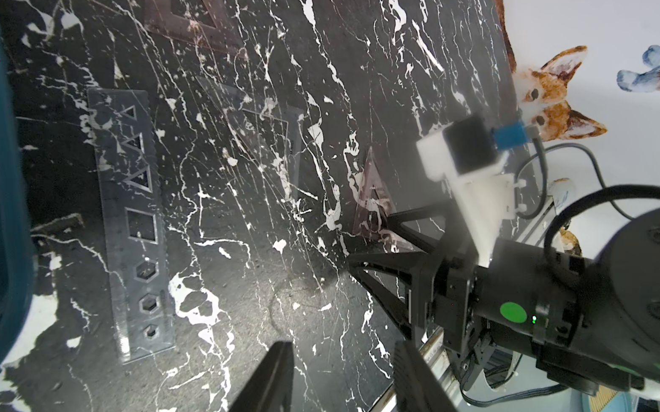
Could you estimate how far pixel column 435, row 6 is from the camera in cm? 36.4
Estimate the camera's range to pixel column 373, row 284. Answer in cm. 26.2
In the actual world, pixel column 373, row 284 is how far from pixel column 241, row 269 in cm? 11.7
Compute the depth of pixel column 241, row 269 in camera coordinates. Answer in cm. 22.2
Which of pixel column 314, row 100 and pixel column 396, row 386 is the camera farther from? pixel column 314, row 100
